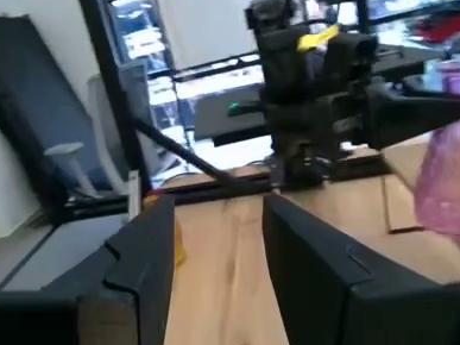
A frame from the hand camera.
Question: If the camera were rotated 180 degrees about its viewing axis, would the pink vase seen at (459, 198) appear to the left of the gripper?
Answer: yes

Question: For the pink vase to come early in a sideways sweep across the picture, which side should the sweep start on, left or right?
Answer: right

